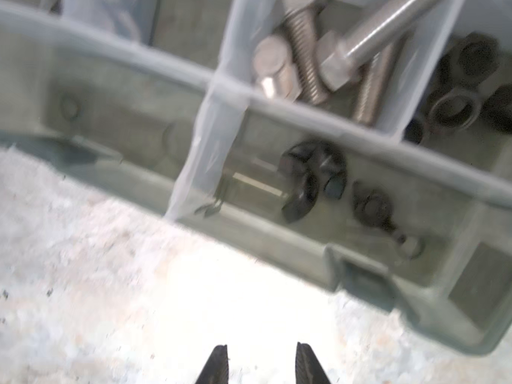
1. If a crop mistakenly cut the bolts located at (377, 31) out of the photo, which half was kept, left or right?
left
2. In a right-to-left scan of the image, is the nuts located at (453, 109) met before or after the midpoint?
before
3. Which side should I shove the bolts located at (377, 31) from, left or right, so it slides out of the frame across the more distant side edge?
right
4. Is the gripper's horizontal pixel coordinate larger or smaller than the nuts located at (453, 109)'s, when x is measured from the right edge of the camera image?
larger
